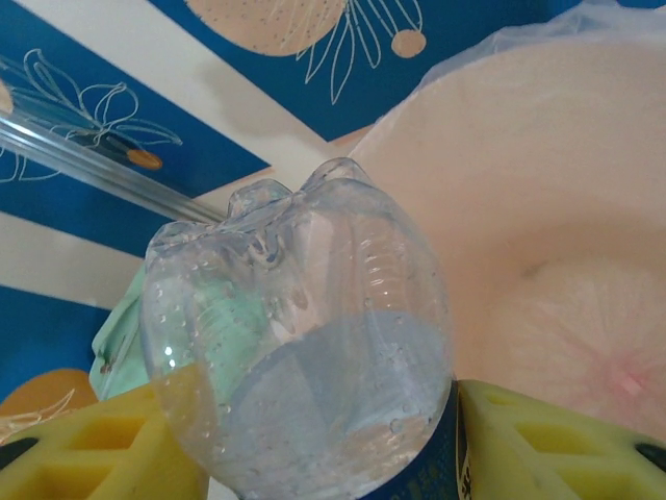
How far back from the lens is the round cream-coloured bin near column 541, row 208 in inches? 12.8 in
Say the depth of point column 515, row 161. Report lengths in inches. 11.1 in
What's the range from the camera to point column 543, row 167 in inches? 11.2 in
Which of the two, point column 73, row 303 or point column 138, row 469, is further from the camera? point column 73, row 303
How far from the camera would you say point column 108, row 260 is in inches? 29.0 in
